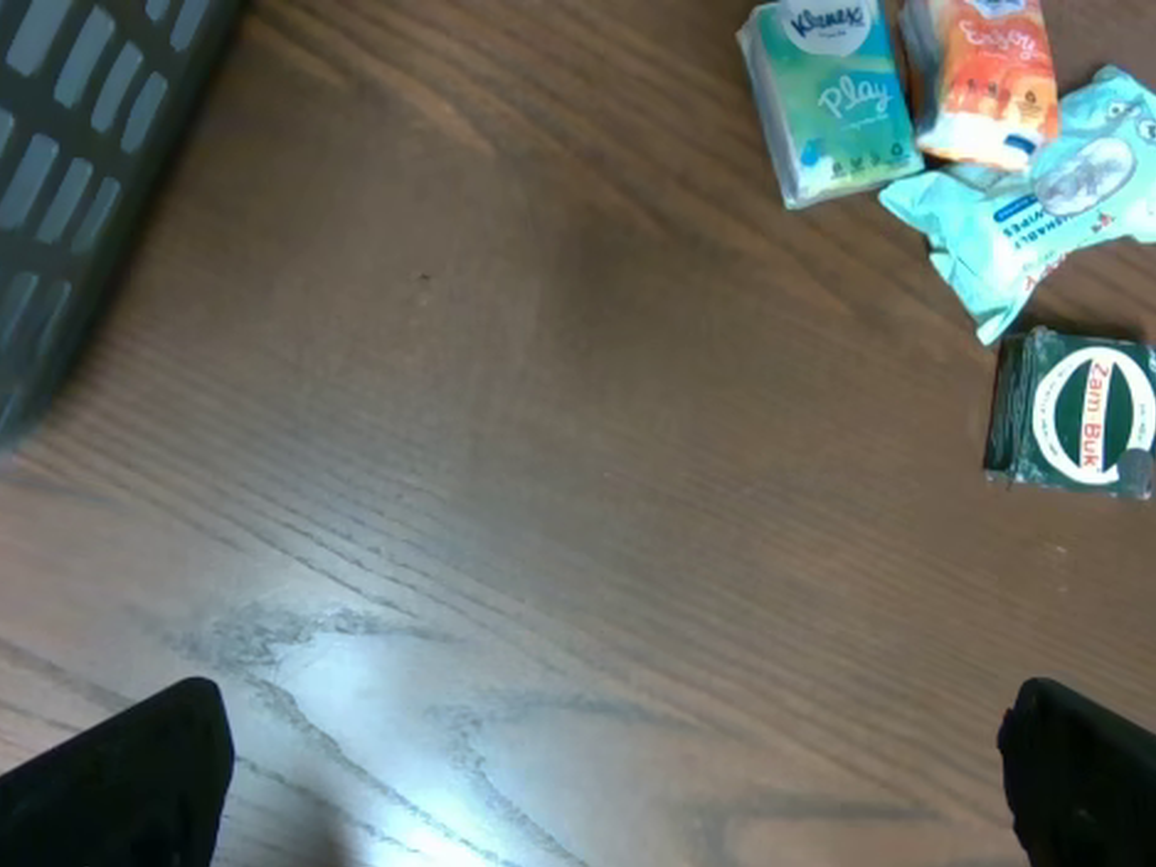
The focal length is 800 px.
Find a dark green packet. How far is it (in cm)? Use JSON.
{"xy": [1078, 390], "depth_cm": 32.2}
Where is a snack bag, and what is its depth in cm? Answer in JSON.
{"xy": [979, 50], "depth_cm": 28.8}
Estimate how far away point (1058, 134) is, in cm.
31.2
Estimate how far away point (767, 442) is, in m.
0.331
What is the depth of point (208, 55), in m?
0.283
